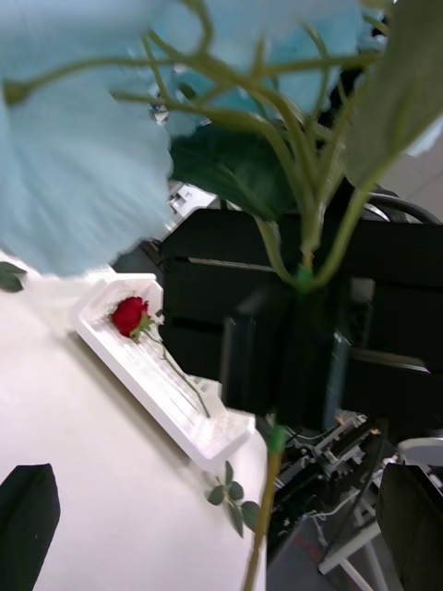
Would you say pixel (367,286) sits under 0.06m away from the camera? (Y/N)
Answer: N
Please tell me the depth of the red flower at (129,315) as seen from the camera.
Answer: 0.753m
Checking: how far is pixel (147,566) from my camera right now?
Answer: 0.395m
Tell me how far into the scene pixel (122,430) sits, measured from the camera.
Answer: 0.537m
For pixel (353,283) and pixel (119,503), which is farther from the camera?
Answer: pixel (119,503)
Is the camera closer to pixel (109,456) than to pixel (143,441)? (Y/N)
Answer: Y
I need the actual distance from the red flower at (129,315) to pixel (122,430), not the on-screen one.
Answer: 0.273m
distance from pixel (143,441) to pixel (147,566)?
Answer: 0.183m
